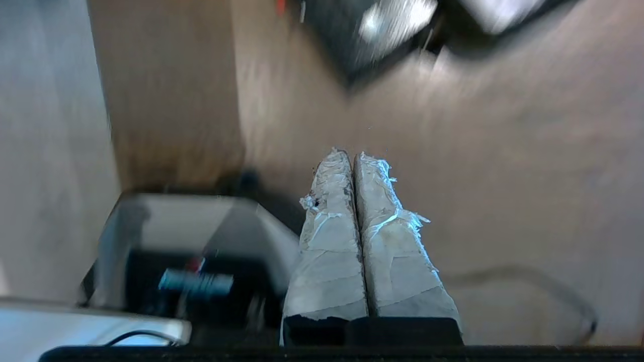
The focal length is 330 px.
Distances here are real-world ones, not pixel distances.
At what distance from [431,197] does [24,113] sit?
3.444 feet

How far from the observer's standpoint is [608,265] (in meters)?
0.645

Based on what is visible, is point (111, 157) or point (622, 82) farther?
point (111, 157)

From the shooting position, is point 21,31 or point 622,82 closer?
point 622,82

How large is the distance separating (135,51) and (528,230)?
3.136 feet

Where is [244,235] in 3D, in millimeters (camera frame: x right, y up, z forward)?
(-125, -89, 542)

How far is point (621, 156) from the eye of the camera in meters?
0.592

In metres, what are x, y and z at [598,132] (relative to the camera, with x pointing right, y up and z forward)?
(0.517, 0.092, 0.589)

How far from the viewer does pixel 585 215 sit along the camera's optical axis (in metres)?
0.629

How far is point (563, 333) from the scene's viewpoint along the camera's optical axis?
0.717 m

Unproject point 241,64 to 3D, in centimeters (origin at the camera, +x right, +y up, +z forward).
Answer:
(-17.0, 25.7, 70.4)

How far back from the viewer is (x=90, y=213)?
2.892ft

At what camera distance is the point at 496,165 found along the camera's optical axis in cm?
63.8

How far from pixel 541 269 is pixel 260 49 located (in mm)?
760

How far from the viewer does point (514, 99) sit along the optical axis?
0.603 metres

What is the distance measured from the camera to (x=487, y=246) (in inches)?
27.00

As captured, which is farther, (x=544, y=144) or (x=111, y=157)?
(x=111, y=157)

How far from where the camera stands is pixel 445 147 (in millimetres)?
650

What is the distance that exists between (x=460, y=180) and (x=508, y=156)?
101 mm

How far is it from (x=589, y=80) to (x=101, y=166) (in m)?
1.090

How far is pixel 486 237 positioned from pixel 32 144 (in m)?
1.159
